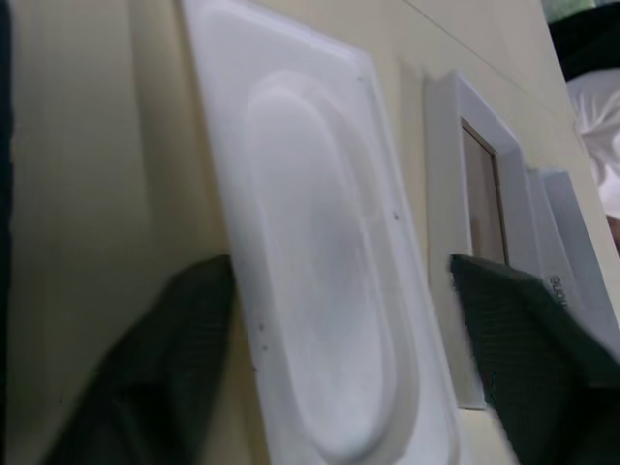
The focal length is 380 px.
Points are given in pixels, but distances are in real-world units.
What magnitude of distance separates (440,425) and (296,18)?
15.8 cm

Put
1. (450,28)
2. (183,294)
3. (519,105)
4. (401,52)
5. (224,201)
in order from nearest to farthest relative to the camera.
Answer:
(183,294) → (224,201) → (401,52) → (450,28) → (519,105)

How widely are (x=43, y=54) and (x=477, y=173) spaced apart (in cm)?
22.8

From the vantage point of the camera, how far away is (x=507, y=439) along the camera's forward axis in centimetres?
7.5

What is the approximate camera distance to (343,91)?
0.154 m

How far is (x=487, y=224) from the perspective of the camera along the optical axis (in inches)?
9.28

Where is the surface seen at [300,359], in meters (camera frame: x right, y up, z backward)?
(-0.002, -0.034, -0.103)

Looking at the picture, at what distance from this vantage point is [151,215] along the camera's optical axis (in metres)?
0.092

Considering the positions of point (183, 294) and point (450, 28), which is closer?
point (183, 294)

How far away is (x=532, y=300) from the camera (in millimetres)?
71

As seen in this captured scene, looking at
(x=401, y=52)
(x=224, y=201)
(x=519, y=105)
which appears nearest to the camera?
(x=224, y=201)

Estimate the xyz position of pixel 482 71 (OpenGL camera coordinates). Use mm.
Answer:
(138, 130, -298)

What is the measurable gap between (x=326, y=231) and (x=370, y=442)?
6.7 cm

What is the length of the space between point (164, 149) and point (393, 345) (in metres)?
0.098

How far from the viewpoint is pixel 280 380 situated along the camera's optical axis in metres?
0.091

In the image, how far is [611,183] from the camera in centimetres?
82.1

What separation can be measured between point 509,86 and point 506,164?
0.118m

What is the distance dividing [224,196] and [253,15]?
0.225ft

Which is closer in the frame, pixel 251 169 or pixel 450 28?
pixel 251 169

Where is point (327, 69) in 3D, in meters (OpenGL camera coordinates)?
(0.007, 0.066, -0.151)

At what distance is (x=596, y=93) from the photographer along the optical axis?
2.541 ft

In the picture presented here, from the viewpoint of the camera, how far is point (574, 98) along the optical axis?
2.575 ft

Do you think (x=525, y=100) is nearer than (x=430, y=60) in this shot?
No
